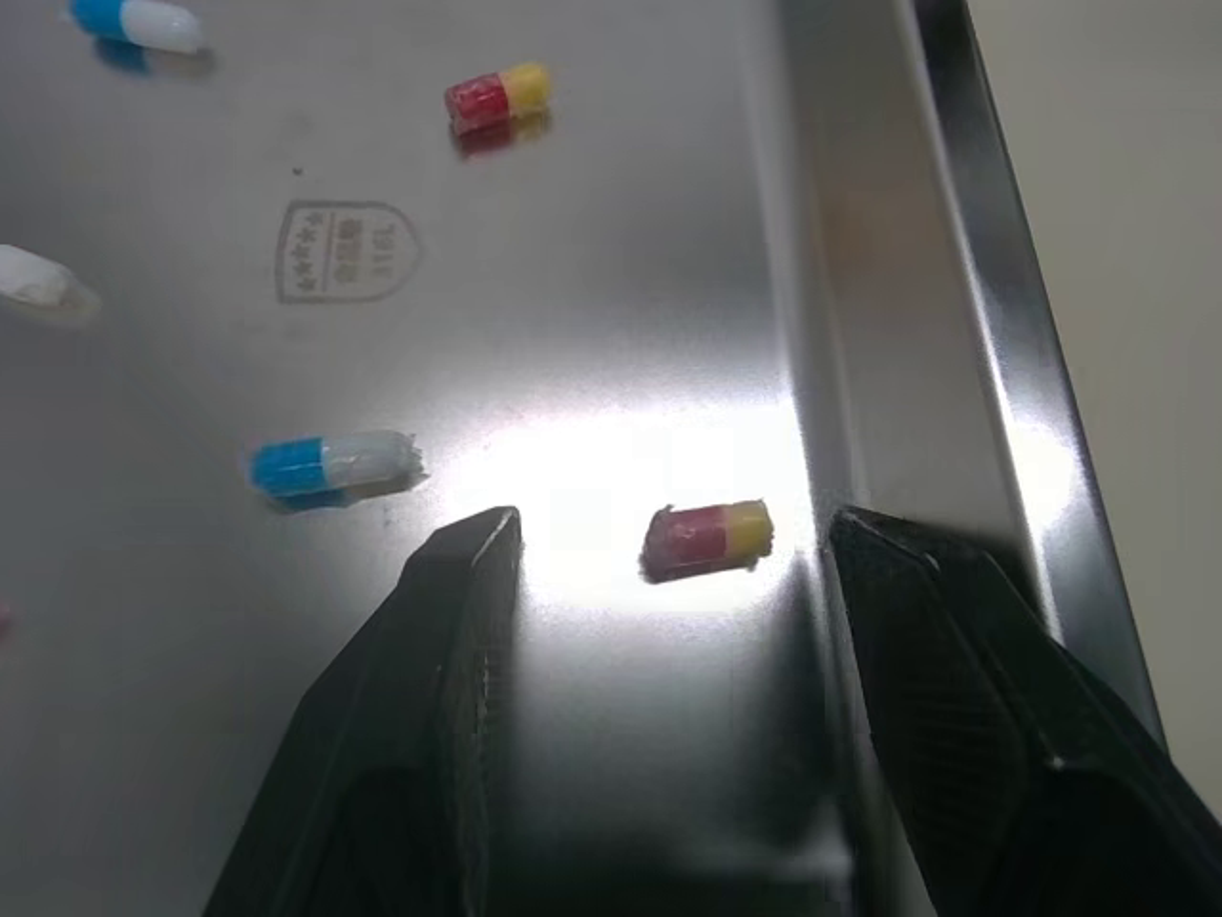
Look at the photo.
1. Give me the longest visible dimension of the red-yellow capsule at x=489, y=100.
0.018 m
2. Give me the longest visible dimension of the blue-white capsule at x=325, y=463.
0.022 m
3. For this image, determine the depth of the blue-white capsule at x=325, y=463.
0.100 m
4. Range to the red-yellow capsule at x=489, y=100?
0.124 m
